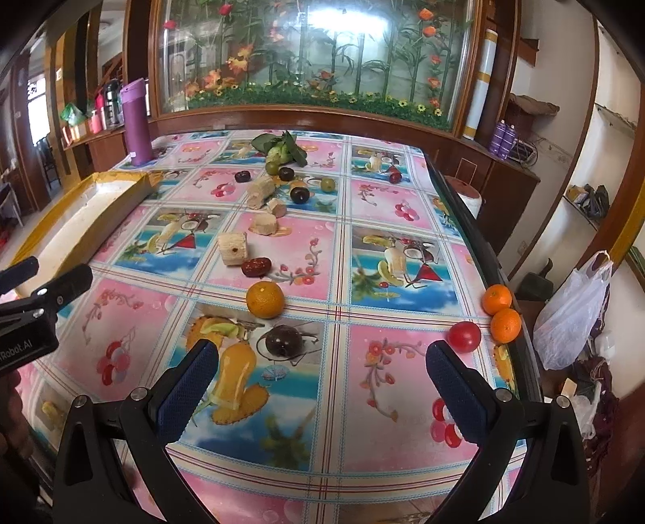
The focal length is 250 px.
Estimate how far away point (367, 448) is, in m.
0.136
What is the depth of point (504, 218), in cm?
121.5
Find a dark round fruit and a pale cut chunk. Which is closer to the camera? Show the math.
Dark round fruit: pixel (283, 341), depth ~ 19.6 cm
Pale cut chunk: pixel (233, 248), depth ~ 22.9 cm
Depths: 19.6 < 22.9
Closer: dark round fruit
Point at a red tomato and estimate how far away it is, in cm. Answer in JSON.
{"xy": [465, 337], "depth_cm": 18.5}
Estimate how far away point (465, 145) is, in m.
1.058
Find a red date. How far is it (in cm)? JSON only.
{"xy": [256, 266], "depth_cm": 23.3}
